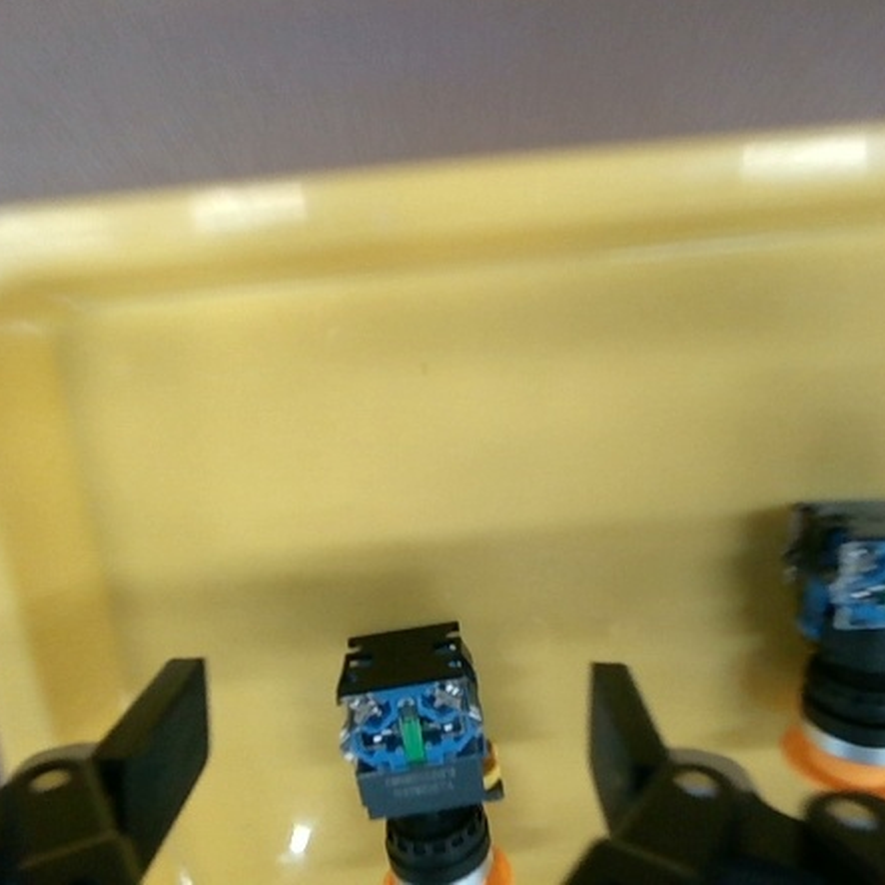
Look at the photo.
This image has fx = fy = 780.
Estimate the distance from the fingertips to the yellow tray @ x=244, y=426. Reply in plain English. Right now, the yellow tray @ x=244, y=426 is 8.4 centimeters from the gripper tips.
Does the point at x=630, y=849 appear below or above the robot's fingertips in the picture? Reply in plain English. The point at x=630, y=849 appears below the robot's fingertips in the picture.
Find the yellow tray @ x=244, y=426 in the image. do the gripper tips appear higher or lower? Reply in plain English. The gripper tips are lower in the image.
